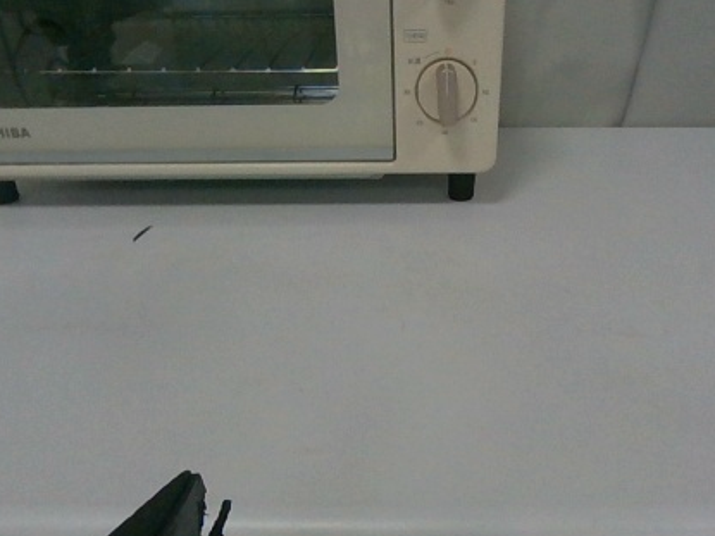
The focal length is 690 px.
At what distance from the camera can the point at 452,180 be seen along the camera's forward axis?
51.2 centimetres

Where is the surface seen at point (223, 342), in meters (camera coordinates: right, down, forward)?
(-0.071, 0.040, 0.368)

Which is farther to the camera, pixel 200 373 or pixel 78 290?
pixel 78 290

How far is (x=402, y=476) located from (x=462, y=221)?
248 millimetres

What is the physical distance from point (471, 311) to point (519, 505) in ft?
0.47

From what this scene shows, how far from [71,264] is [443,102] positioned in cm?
26.5

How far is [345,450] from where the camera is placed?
0.29 metres

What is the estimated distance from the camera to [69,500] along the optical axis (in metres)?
0.28

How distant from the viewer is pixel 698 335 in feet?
1.16

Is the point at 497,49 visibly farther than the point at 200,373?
Yes

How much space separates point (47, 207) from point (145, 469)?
31.2cm

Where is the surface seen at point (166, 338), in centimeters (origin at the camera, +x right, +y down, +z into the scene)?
(-10.3, 3.9, 37.5)

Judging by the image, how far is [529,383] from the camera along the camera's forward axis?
327 mm

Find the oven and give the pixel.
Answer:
[176,49]

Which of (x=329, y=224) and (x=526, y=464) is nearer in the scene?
(x=526, y=464)

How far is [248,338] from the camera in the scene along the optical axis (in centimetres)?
37.0

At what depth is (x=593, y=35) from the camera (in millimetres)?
594

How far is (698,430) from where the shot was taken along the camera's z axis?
29.3 cm
